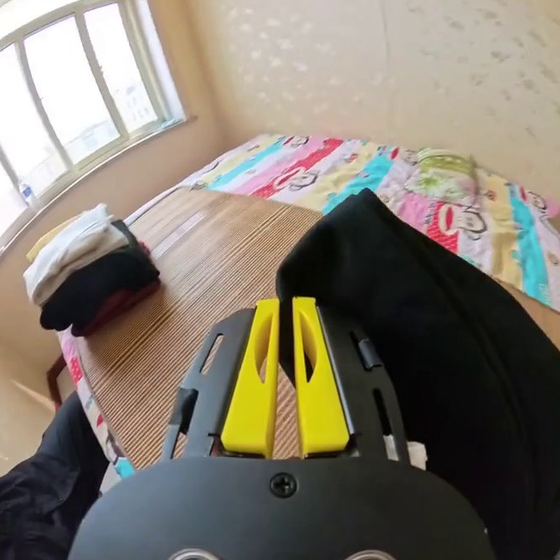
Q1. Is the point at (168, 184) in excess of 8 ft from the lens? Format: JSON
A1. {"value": false}

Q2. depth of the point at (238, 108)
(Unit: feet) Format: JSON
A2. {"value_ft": 4.7}

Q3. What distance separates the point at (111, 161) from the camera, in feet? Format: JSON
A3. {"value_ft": 3.8}

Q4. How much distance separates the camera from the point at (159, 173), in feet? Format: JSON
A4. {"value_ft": 4.6}

